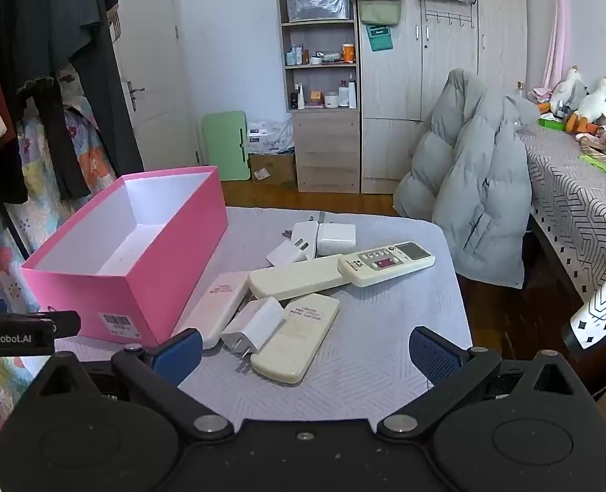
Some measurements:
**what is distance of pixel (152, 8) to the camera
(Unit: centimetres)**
155.8 cm

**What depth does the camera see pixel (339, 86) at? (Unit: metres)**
1.954 m

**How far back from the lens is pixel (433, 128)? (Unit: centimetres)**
99.2 cm

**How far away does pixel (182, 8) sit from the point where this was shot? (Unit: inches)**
73.1 in

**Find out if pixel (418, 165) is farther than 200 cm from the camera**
no

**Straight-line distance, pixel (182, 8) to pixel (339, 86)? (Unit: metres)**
1.423 m

